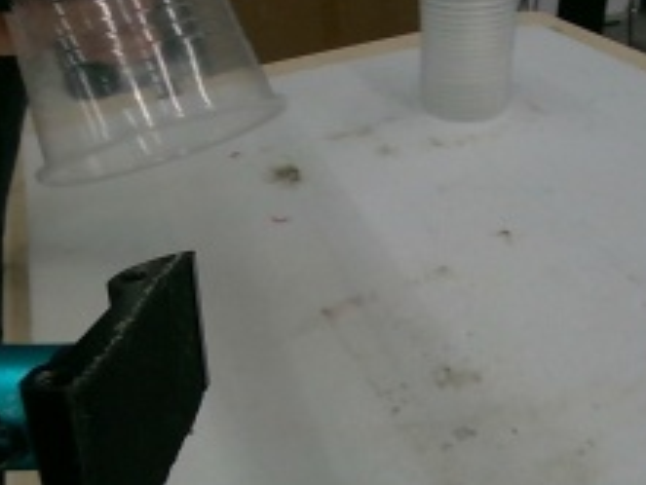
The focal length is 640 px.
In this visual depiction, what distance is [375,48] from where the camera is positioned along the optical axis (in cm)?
66.7

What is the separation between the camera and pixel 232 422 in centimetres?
27.4

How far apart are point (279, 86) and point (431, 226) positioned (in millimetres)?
251

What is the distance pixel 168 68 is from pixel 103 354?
0.295ft

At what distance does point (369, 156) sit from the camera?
45.2cm

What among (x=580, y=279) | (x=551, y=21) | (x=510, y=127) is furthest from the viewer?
(x=551, y=21)

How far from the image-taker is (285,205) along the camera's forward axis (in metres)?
0.408

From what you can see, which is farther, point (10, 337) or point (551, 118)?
point (551, 118)

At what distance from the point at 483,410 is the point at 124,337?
21.7 cm

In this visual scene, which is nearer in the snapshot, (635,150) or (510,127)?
(635,150)

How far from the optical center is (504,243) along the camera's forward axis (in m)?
0.355

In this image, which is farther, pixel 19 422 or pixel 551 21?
pixel 551 21

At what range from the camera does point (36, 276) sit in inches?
14.68

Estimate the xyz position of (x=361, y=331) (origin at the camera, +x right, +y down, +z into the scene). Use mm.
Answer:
(19, 44, 310)

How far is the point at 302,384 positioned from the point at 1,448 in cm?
22.0

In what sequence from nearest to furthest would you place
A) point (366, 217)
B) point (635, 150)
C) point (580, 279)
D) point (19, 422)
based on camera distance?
1. point (19, 422)
2. point (580, 279)
3. point (366, 217)
4. point (635, 150)

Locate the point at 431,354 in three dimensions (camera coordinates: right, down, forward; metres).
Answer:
(0.051, 0.052, 0.293)

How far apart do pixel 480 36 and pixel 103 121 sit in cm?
36.2

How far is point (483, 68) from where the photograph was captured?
460 millimetres

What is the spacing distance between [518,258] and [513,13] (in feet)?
0.679

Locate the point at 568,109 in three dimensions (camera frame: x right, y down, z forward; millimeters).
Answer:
(192, -104, 486)

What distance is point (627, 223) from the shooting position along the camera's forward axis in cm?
36.0

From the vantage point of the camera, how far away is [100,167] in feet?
0.478
